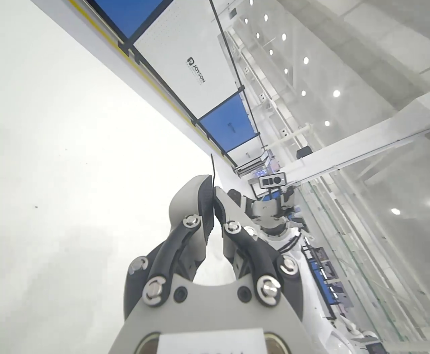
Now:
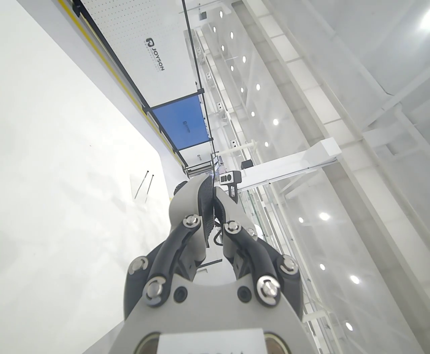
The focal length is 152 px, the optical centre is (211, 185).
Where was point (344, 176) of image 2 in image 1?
out of view
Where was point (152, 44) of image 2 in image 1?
[192, 62]
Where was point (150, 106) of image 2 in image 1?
[197, 118]
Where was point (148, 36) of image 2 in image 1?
[189, 56]
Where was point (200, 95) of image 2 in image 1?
[241, 92]
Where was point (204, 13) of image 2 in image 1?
[234, 10]
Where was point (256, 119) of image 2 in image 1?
[309, 97]
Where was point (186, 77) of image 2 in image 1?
[225, 79]
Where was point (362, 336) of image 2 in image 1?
out of view
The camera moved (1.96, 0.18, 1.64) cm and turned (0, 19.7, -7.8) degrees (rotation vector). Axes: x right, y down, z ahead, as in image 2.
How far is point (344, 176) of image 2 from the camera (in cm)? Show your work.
In image 1: out of view, so can't triangulate
Depth ≈ 259.3 cm
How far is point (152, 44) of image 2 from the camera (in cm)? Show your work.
In image 1: (192, 62)
Lens distortion: small
Without the rotation = (192, 62) rotated by (0, -19.7, 7.8) degrees = (154, 46)
Parallax in x = 154 − 152 = 2 px, too small to triangulate
Depth ≈ 166.3 cm
